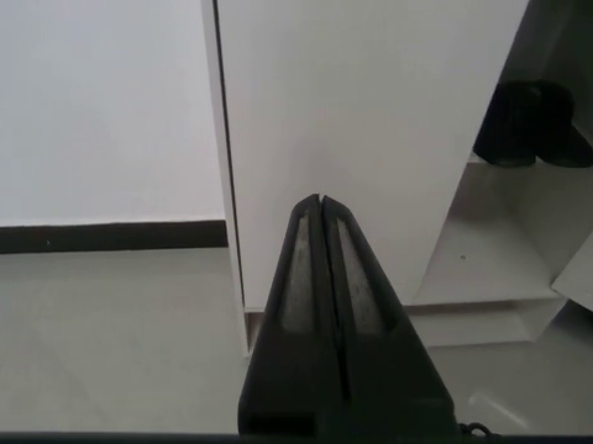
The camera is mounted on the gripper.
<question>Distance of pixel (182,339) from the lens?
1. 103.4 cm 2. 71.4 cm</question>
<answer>2</answer>
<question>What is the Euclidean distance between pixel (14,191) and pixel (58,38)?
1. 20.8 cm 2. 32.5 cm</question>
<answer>2</answer>
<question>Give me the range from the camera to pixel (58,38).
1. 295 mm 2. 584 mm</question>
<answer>2</answer>
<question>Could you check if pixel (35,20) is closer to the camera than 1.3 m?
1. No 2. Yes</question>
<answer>2</answer>
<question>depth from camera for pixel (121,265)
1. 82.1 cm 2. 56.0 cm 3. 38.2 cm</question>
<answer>1</answer>
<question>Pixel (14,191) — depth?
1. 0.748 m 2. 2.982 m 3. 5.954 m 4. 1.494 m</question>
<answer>1</answer>
